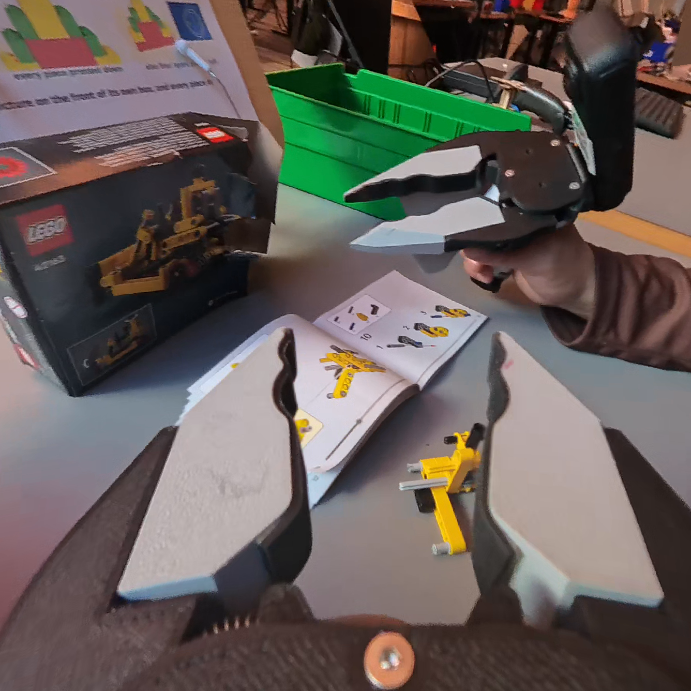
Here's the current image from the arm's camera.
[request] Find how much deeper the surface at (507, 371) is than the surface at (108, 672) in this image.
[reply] 0.050 meters
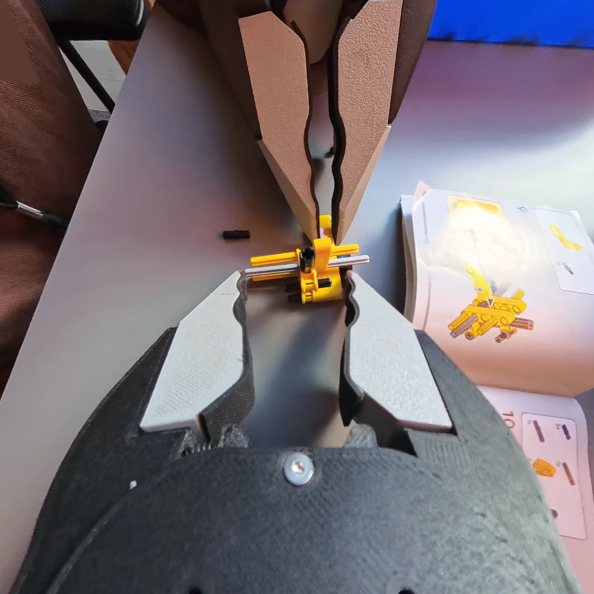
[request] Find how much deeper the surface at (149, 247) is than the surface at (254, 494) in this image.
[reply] 0.112 meters
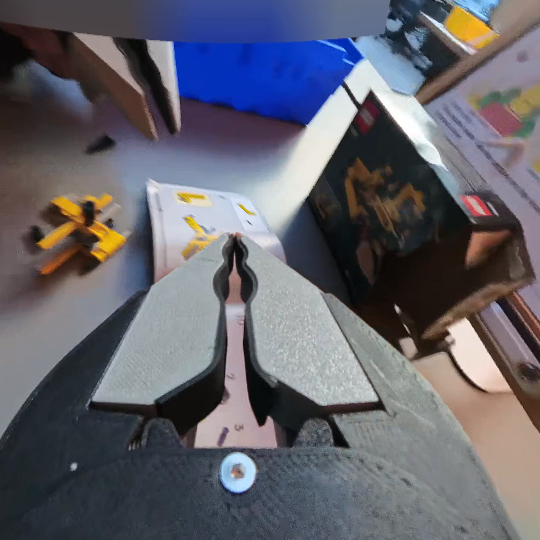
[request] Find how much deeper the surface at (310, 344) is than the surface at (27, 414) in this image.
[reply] 0.023 meters
